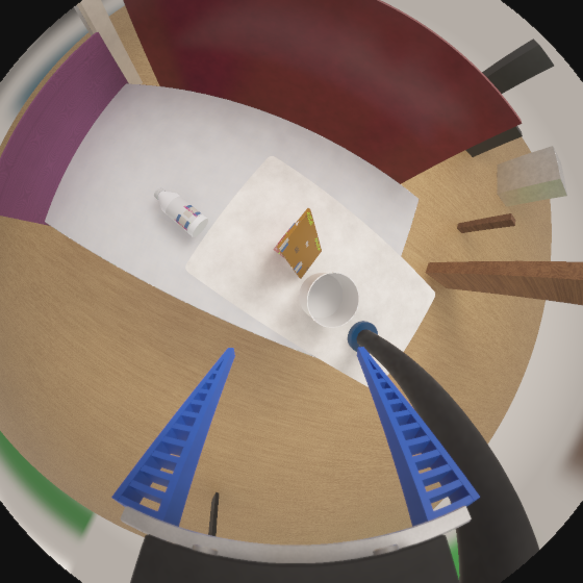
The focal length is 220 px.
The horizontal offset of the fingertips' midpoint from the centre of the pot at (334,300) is 0.15 m.
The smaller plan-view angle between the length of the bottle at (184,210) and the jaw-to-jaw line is 40°.
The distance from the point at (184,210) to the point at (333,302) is 0.43 m.
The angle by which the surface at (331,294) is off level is 0°.
